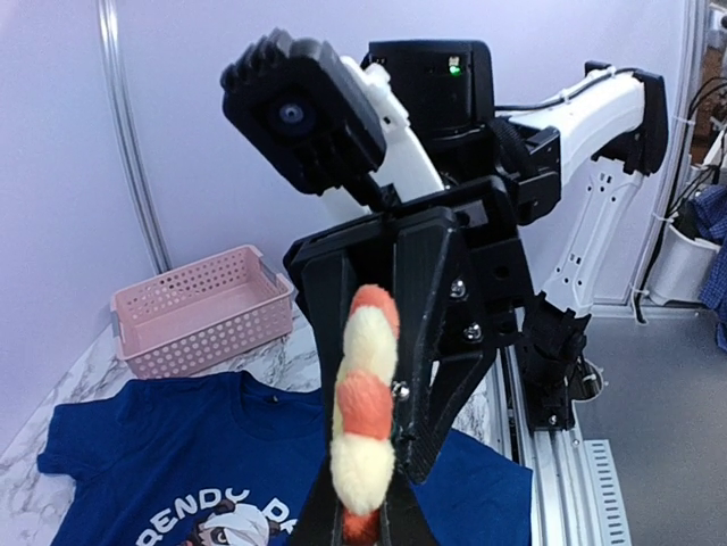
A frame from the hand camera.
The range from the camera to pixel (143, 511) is 14 in.
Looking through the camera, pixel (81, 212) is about 23 in away.
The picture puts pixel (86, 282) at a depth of 24 in.
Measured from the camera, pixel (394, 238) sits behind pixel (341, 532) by 3 in.
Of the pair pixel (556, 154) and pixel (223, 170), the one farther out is pixel (223, 170).
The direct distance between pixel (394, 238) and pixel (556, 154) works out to 7 in.
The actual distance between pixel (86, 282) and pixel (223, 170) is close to 14 in.
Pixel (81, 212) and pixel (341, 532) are 29 in apart.
